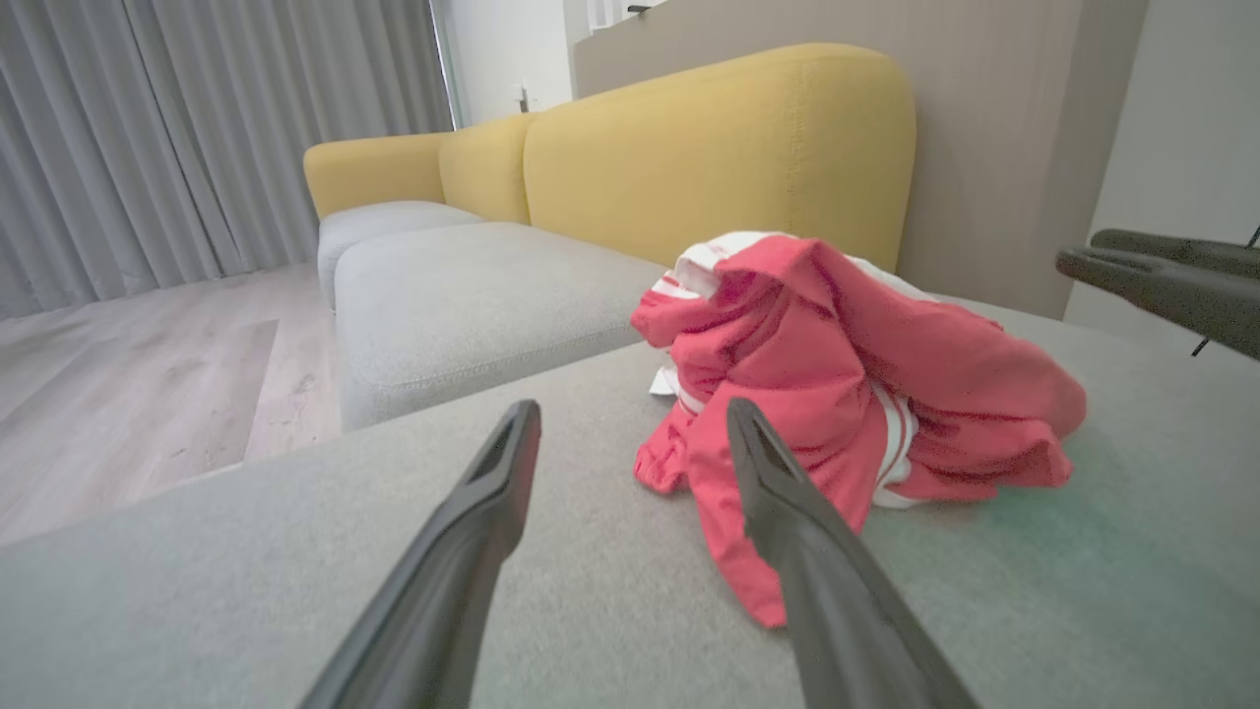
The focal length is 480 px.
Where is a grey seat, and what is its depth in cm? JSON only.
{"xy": [478, 303], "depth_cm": 67.8}
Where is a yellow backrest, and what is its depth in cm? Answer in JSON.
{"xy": [759, 141], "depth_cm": 69.9}
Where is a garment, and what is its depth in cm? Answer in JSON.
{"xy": [920, 407], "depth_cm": 22.6}
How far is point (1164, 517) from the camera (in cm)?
23.2
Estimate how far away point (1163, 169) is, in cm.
67.1
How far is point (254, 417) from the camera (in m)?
1.201
